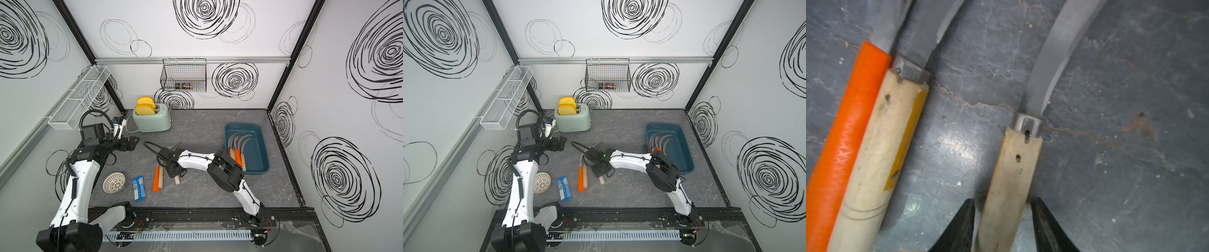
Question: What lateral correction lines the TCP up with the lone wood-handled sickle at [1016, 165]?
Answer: right: 0.6 cm

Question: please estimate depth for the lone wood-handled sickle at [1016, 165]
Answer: approximately 7.2 cm

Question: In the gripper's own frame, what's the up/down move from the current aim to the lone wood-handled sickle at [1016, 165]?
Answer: up: 3.9 cm

